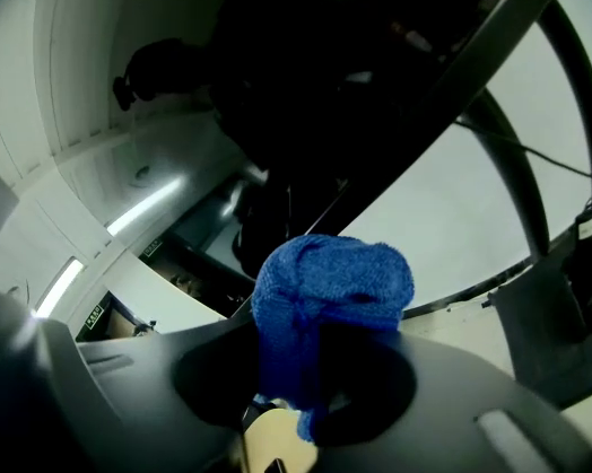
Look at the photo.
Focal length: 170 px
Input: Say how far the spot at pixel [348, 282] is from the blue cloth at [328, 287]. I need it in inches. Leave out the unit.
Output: 0.4
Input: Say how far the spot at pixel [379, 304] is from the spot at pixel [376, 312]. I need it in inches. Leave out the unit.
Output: 0.2
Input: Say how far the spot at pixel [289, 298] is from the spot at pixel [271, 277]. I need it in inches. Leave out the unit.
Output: 0.6
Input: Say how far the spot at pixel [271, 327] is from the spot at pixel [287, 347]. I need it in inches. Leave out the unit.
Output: 0.5
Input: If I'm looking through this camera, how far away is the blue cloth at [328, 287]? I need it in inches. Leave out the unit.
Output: 3.3
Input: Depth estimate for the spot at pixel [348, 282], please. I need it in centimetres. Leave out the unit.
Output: 8.4
